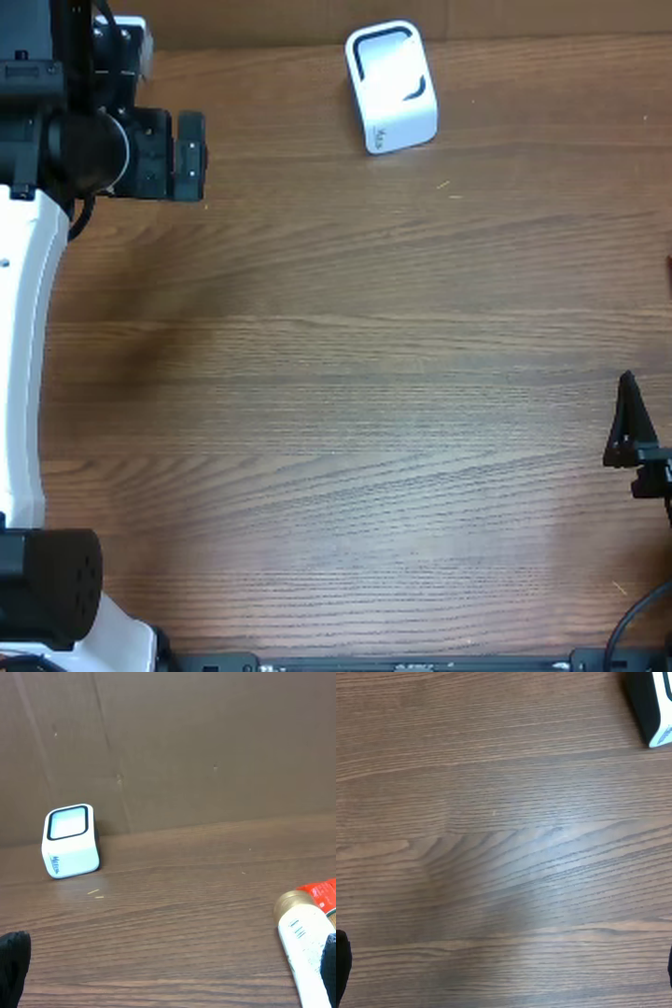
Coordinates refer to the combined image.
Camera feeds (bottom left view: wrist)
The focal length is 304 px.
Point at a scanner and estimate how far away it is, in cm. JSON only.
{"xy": [72, 840], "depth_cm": 51.3}
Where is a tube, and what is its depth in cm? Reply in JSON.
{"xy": [307, 938], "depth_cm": 27.2}
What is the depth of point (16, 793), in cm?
64.3
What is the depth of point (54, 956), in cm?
35.6
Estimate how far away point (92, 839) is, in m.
0.514
